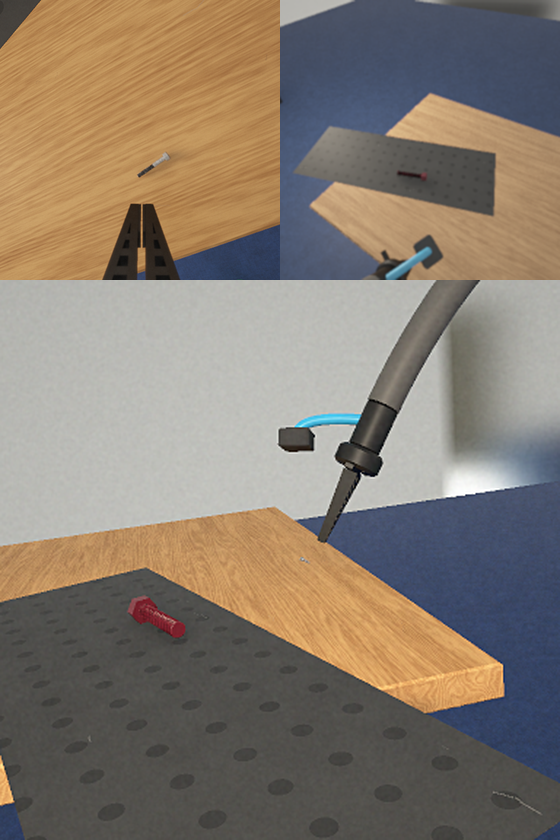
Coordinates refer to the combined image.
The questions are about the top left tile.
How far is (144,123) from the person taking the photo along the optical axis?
5.94 inches

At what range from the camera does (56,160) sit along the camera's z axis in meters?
0.167

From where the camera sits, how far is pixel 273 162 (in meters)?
0.128

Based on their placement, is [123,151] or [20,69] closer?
[123,151]

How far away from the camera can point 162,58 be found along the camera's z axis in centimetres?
15.1

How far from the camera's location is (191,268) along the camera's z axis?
2.882 feet

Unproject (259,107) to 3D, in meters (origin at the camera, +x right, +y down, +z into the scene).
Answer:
(0.071, -0.019, 0.133)

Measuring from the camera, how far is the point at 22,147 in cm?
17.6

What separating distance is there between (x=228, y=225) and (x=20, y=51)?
0.200m

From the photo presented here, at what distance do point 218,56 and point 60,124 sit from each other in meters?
0.118

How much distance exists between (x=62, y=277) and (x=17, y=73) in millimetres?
159

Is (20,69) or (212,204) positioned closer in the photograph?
(212,204)

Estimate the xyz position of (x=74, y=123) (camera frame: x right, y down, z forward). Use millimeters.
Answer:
(-48, -12, 165)

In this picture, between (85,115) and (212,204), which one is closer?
(212,204)

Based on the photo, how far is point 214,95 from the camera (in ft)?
0.460

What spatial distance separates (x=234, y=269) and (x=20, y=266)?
2.931 feet

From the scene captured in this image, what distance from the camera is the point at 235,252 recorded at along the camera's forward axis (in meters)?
0.841
